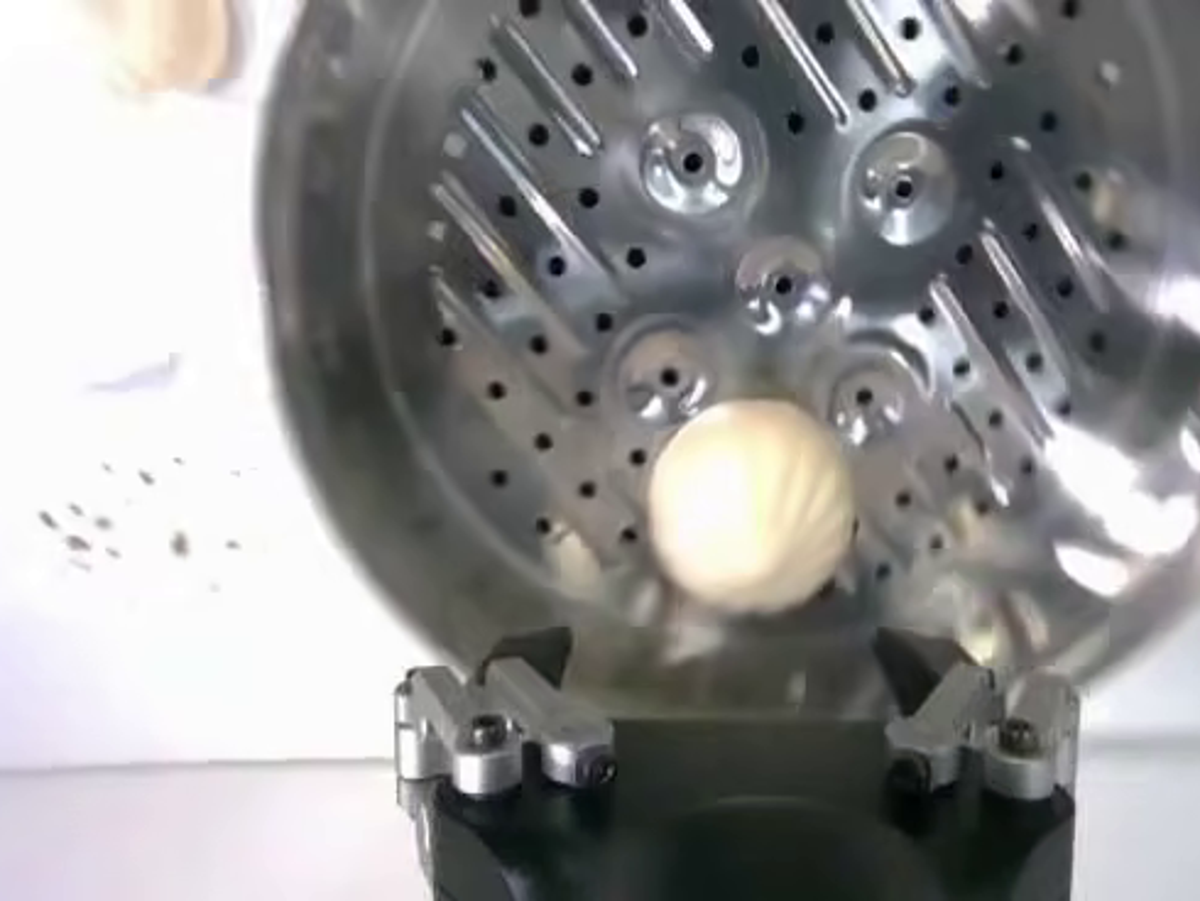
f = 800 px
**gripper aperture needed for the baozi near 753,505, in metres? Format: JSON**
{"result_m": 0.070}

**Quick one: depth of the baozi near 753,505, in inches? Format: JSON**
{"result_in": 10.2}

